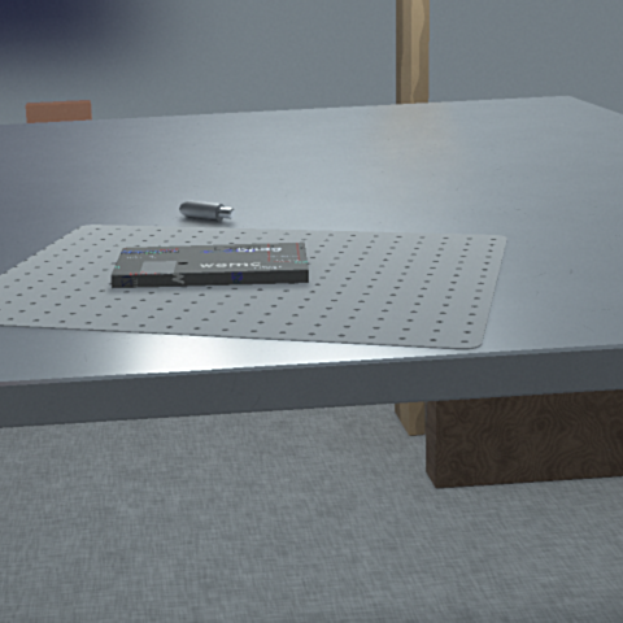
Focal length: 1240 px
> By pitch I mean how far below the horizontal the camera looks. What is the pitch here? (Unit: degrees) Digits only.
17
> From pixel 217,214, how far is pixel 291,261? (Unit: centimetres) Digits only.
19.8
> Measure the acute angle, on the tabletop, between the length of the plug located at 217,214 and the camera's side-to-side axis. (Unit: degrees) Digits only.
30
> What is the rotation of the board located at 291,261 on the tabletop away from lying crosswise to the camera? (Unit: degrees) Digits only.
2
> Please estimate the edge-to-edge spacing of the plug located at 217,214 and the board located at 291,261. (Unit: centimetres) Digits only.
12.3
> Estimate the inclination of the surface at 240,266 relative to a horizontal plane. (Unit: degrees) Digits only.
2
